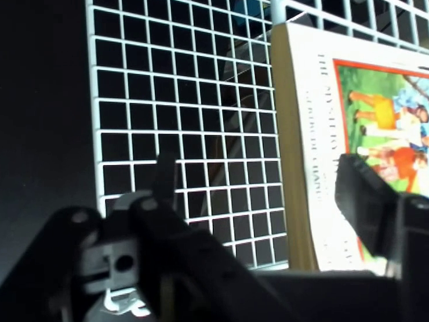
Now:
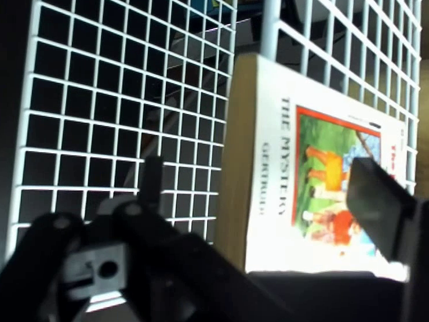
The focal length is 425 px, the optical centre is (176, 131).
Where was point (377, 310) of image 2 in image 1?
on the gripper
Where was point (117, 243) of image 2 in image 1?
on the gripper
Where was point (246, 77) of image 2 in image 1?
moved
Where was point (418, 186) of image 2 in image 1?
out of view
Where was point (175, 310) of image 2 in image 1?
on the gripper
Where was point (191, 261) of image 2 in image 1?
on the gripper
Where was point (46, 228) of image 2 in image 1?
on the gripper
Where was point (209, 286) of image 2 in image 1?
on the gripper
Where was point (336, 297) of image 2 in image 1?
on the gripper
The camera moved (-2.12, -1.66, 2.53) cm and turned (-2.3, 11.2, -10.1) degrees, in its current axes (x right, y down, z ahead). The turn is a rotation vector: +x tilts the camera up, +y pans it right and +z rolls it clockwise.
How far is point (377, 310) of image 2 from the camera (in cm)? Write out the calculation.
In image 1: it moves with the camera, so can't triangulate
Depth by eye: about 8.5 cm
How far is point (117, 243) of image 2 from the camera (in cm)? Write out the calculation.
In image 1: it moves with the camera, so can't triangulate
Depth by eye: about 11.3 cm
